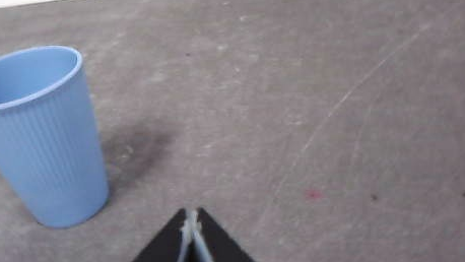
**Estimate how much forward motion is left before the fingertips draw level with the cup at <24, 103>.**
Approx. 12.7 cm.

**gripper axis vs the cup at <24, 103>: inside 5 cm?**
No.

